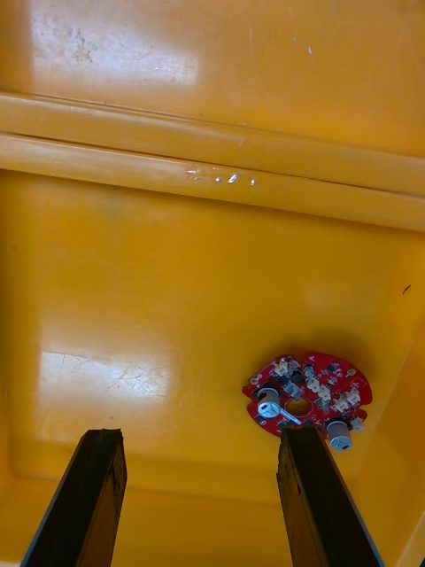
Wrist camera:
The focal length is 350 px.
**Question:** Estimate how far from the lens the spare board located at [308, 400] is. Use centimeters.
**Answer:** Maybe 25.8 cm.

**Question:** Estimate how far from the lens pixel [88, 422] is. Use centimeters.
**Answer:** Maybe 28.6 cm.

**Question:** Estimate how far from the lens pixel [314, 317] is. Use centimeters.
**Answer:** Maybe 24.8 cm.

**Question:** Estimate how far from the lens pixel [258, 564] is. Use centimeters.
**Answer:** Maybe 27.9 cm.

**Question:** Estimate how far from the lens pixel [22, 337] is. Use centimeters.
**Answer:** Maybe 25.9 cm.

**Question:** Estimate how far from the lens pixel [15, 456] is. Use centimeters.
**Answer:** Maybe 30.0 cm.

